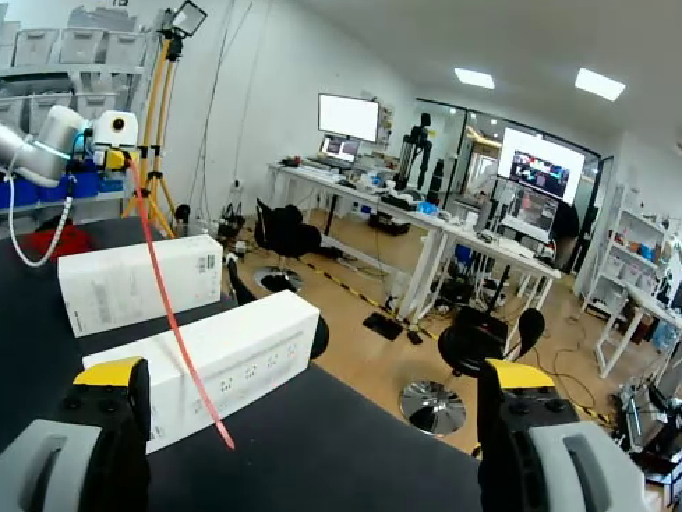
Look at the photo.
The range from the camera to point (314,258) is 2.66 meters.
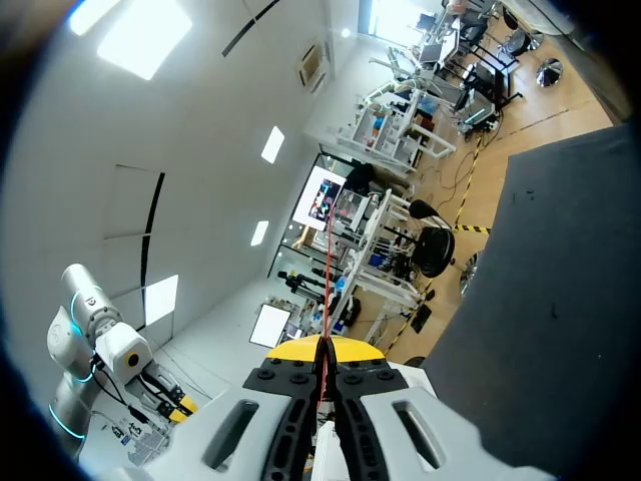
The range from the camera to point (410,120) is 2.17 meters.
